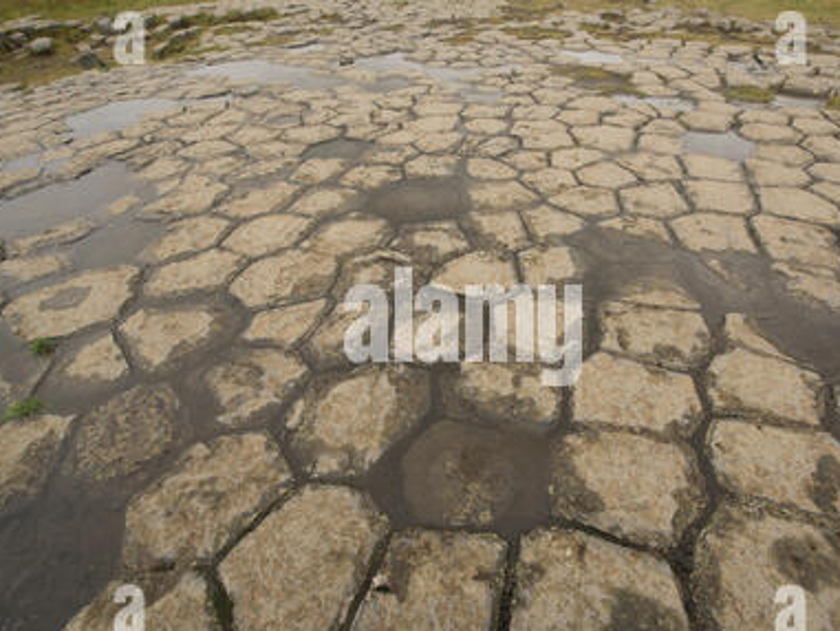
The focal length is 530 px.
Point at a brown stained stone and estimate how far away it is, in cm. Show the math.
Pixel: (591, 603)
Edge pixels: (517, 590), (686, 618)
Size in pixels = sqrt((686 - 517)**2 + (618 - 590)**2) = 171 px
Physical size ~ 38.0 cm
Depth = focal length * physical size / size in pixels = 530 * 38.0 / 171 = 117.8 cm
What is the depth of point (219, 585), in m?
1.204
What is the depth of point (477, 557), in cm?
123.6
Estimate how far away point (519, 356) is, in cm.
167.6
